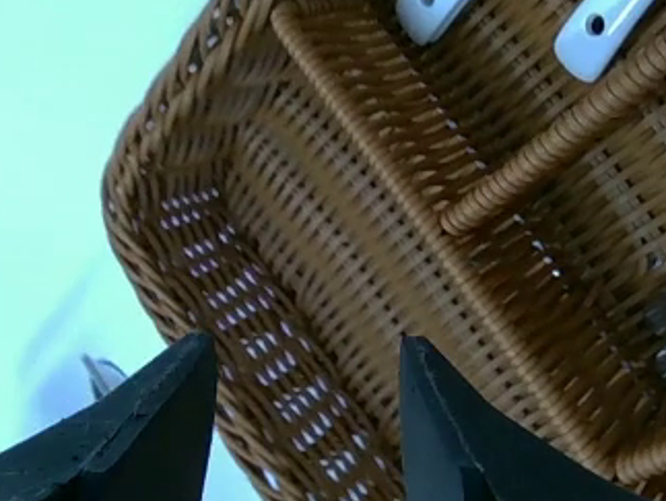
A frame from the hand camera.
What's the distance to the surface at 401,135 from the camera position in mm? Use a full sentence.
The surface at 401,135 has a depth from the camera of 249 millimeters.
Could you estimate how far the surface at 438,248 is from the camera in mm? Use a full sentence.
The surface at 438,248 sits 232 millimeters from the camera.
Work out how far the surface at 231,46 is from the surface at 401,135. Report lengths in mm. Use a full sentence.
The distance from the surface at 231,46 to the surface at 401,135 is 63 millimeters.
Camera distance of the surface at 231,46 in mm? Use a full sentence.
The estimated depth of the surface at 231,46 from the camera is 262 millimeters.
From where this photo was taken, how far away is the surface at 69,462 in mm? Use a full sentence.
The distance from the camera to the surface at 69,462 is 86 millimeters.
